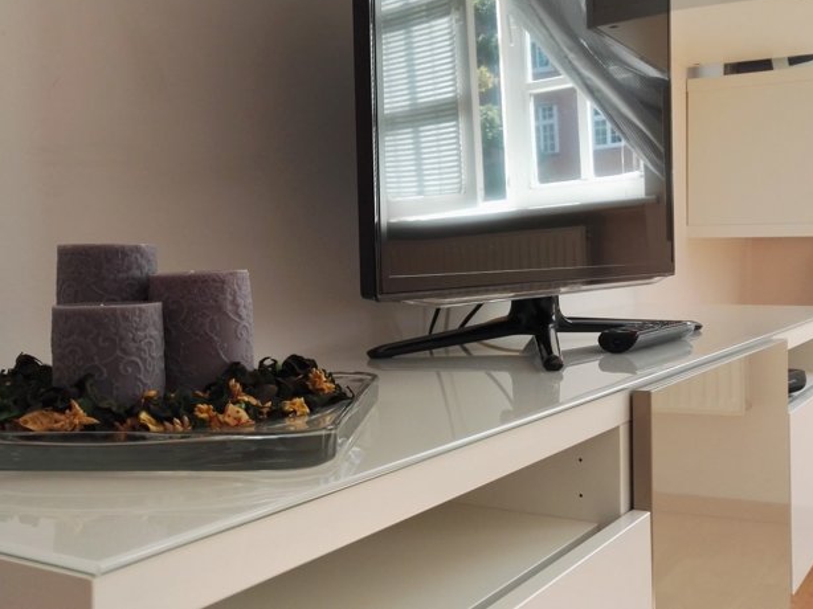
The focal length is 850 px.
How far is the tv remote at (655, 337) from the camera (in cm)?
112.6
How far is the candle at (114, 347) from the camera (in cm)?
56.9
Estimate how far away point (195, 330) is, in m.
0.583
